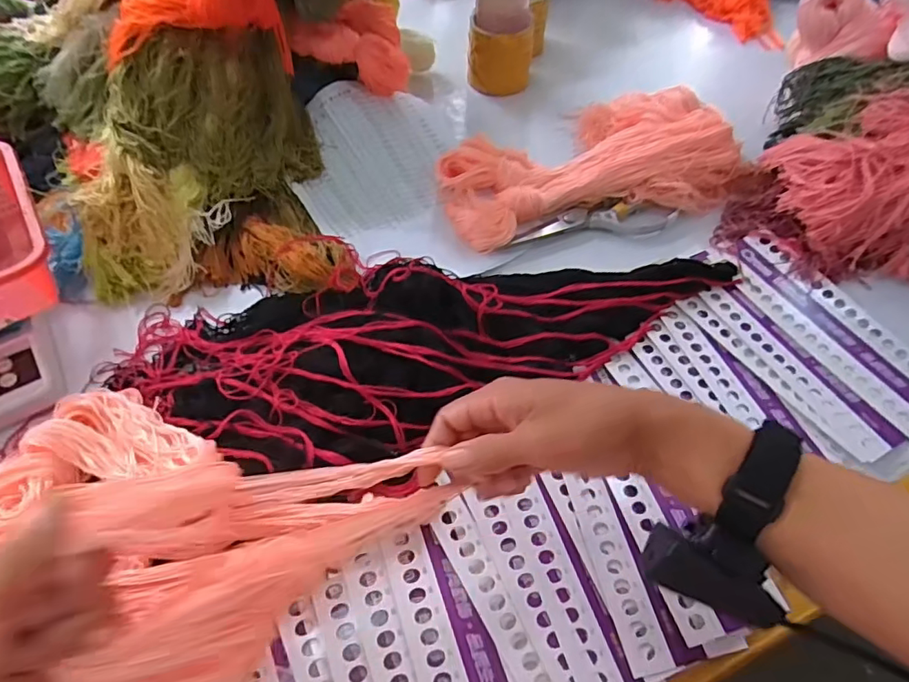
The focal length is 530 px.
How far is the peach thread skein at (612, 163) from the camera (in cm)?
59.2
